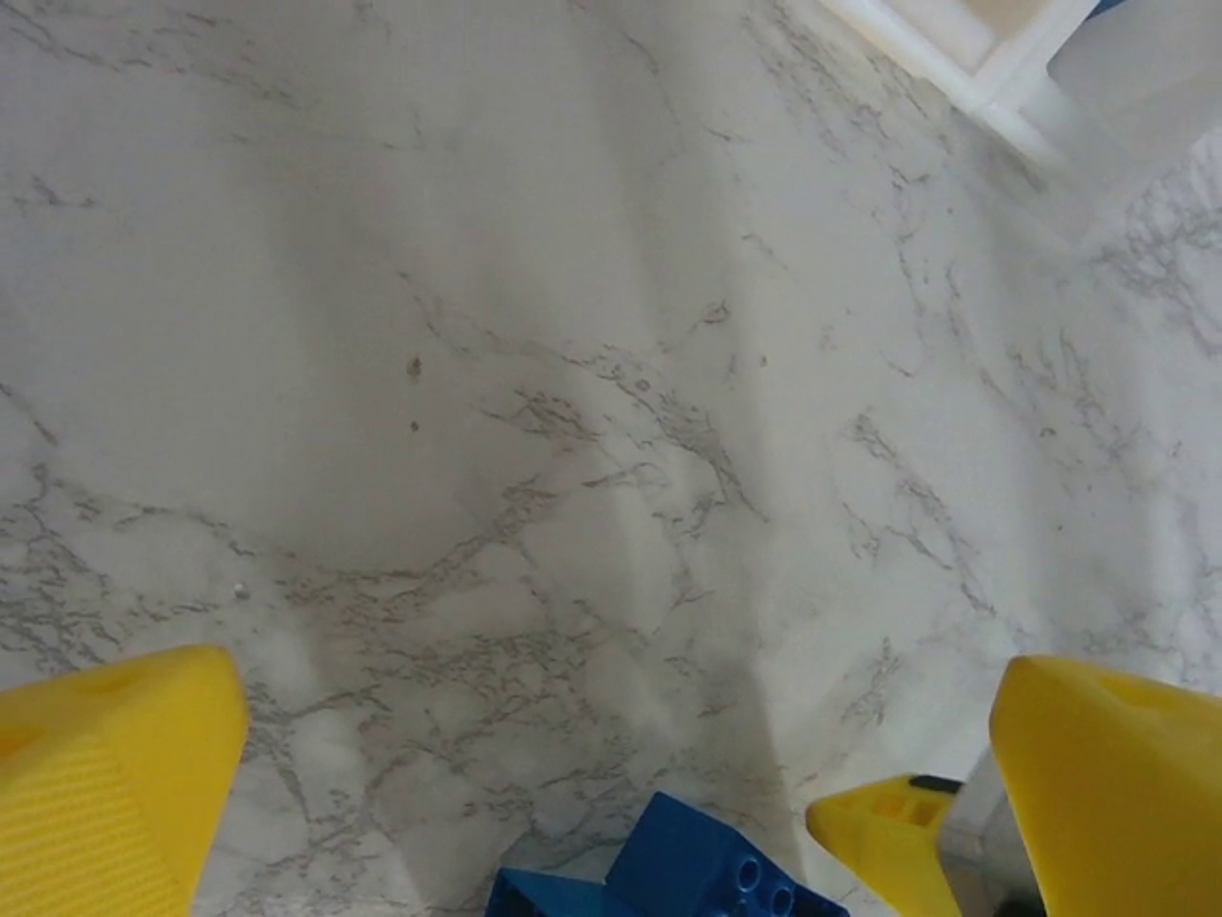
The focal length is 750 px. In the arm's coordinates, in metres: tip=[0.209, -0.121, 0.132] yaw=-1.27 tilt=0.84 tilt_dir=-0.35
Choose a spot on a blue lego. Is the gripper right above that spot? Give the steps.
Blue lego: at (684, 864)
Spot straight below the gripper: (355, 609)
Offset right in the picture ~ 0.089 m
Offset up in the picture ~ -0.072 m
Picture right, in the arm's axes = (cos(yaw), sin(yaw)) = (cos(-1.27), sin(-1.27)) = (0.296, -0.955)
Picture up, in the arm's axes = (-sin(yaw), cos(yaw)) = (0.955, 0.296)
Move = offset right * picture right + offset up * picture up = 0.089 * (0.296, -0.955) + (-0.072) * (0.955, 0.296) = (-0.042, -0.106) m
New position = tip + move = (0.209, -0.121) + (-0.042, -0.106) = (0.167, -0.227) m
Length of the move = sqrt((-0.042)**2 + (-0.106)**2) = 0.114 m
Lined up (within 0.02 m)? 0.114 >= 0.02, so no
